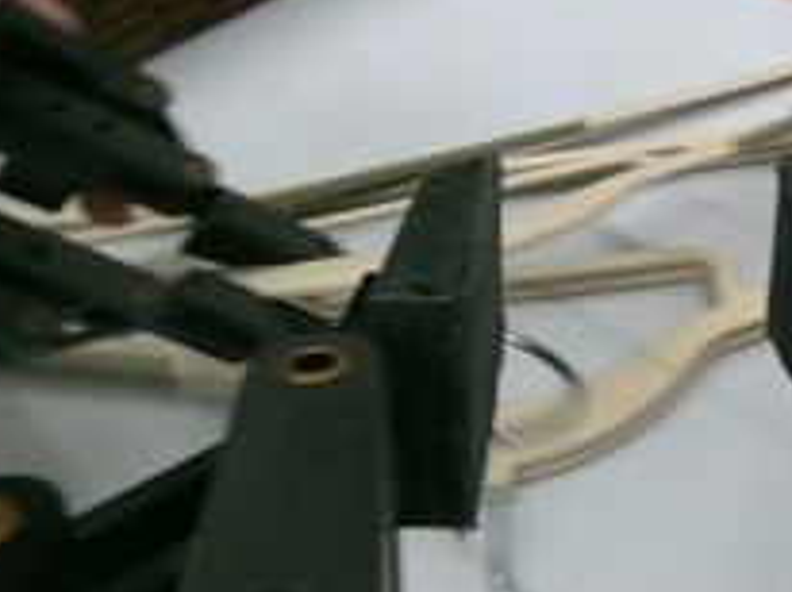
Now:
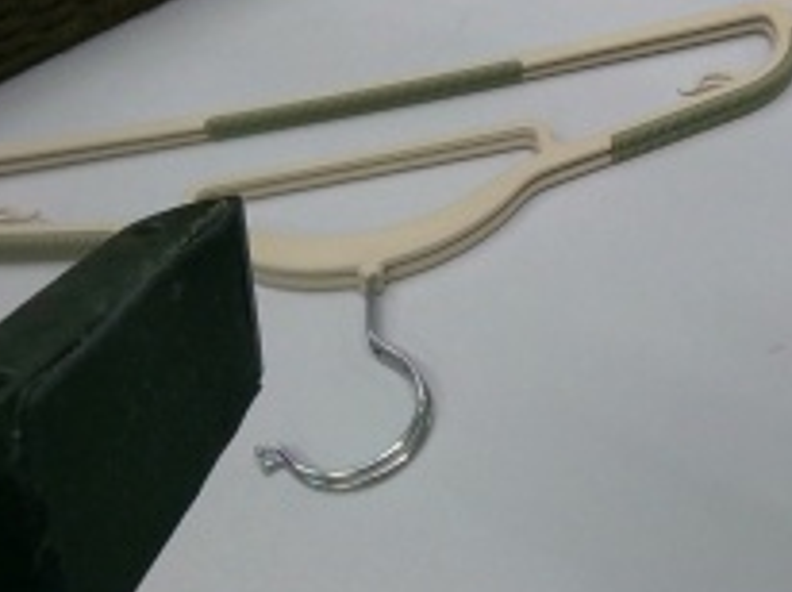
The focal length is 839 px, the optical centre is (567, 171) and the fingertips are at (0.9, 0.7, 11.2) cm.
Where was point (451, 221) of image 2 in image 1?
[611, 403]
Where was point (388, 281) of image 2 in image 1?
[519, 484]
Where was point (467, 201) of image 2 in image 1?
[630, 371]
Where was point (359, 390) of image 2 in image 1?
out of view
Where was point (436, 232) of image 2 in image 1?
[590, 421]
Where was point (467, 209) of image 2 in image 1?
[631, 385]
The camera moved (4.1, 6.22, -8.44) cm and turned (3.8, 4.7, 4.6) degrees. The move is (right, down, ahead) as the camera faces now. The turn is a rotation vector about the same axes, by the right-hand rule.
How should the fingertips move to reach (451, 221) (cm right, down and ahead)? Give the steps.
Same point in image 1: (611, 403)
Lens distortion: small
Corrected for the turn = (611, 403) rotated by (-3.8, -4.7, -4.6) degrees = (563, 462)
Disparity in y = 462 − 221 = 241 px
Pixels from centre = 462 − 171 = 291 px
Depth = (focal length × move down − pixels from centre × move ahead) ÷ disparity = (839 × 6.22 − 291 × (-8.44)) ÷ 241 = (5218.58 − (-2456.04)) ÷ 241 = 7674.62 ÷ 241 = 31.8 cm
Right of the camera = (x − centre x) × depth ÷ focal length = (451 − 567) × 31.8 ÷ 839 = -4.4 cm
Down from the camera = (y − centre y) × depth ÷ focal length = (221 − 171) × 31.8 ÷ 839 = 1.9 cm
From the fingertips = (right, down, depth) − fingertips = (-4.4, 1.9, 31.8) − (0.9, 0.7, 11.2) = (-5.3, 1.2, 20.6) cm
Would closing now pinch that exact spot? no
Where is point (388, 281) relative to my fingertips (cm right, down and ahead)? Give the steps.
Same point in image 1: (519, 484)
Lens distortion: small
Corrected for the turn = (519, 484) rotated by (-3.8, -4.7, -4.6) degrees = (476, 557)
Disparity in y = 557 − 281 = 276 px
Pixels from centre = 557 − 171 = 386 px
Depth = (focal length × move down − pixels from centre × move ahead) ÷ disparity = (839 × 6.22 − 386 × (-8.44)) ÷ 276 = (5218.58 − (-3257.84)) ÷ 276 = 8476.42 ÷ 276 = 30.7 cm
Right of the camera = (x − centre x) × depth ÷ focal length = (388 − 567) × 30.7 ÷ 839 = -6.5 cm
Down from the camera = (y − centre y) × depth ÷ focal length = (281 − 171) × 30.7 ÷ 839 = 4.0 cm
From the fingertips = (right, down, depth) − fingertips = (-6.5, 4.0, 30.7) − (0.9, 0.7, 11.2) = (-7.4, 3.3, 19.5) cm
Would closing now pinch that exact spot? no
